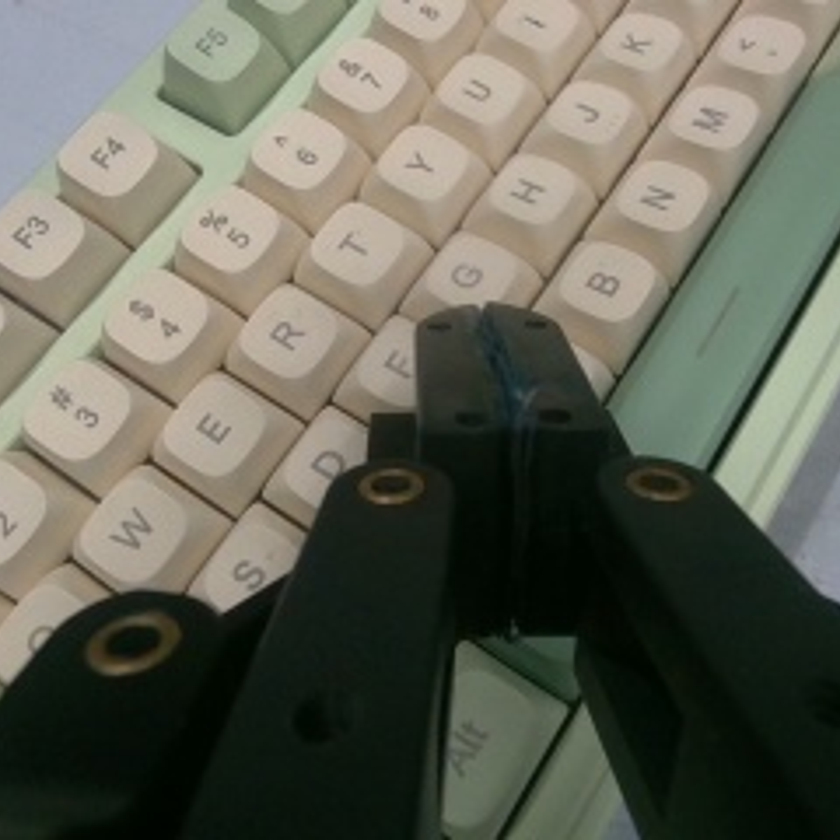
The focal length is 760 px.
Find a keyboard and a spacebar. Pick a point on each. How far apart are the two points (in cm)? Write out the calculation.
Keyboard: at (656, 166), depth ≈ 12.7 cm
Spacebar: at (684, 386), depth ≈ 11.3 cm
Difference across the image ≈ 3.8 cm
Depth difference = 12.7 − 11.3 = 1.4 cm
Straight-line distance = √(difference across the image² + depth difference²) = √(3.8² + 1.4²) = 4.0 cm
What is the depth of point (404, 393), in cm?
11.5
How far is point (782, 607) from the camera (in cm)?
6.1
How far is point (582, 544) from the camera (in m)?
0.084
